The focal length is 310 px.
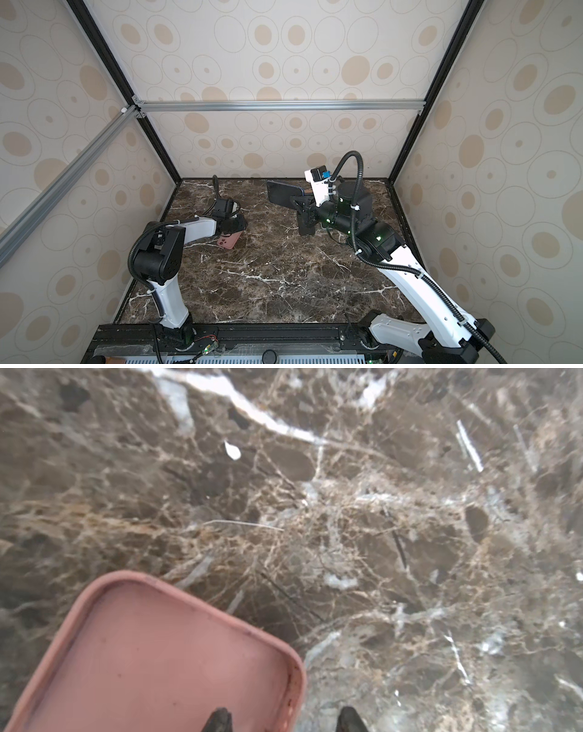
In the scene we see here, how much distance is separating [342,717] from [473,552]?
0.105 metres

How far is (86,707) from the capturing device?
0.286 feet

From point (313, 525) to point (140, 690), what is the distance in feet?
0.255

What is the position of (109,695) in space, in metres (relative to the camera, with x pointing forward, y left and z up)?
(0.089, 0.054, -0.040)

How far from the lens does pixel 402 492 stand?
138 millimetres

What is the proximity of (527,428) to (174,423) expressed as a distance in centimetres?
18.3

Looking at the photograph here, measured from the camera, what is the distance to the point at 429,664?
137mm

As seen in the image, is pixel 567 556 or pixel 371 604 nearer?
pixel 371 604

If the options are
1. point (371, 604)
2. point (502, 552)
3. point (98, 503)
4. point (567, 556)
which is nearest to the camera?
point (98, 503)

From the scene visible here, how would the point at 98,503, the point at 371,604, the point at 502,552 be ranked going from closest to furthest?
the point at 98,503 < the point at 371,604 < the point at 502,552

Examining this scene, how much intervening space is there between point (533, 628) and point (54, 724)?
20.9 centimetres

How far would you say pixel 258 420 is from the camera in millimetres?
114

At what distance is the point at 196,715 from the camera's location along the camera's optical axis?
9.8 cm

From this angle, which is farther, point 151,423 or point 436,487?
point 436,487

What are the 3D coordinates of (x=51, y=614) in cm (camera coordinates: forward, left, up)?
(8.6, 6.9, -1.7)

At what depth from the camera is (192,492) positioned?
103mm

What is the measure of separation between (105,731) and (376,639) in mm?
98

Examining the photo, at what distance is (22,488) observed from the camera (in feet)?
0.281

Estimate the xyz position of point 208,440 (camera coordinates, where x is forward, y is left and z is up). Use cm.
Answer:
(10.7, 2.9, 3.5)

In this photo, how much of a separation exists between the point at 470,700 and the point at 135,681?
5.62 inches

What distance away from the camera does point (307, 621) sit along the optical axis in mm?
116

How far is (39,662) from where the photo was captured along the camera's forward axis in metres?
0.085
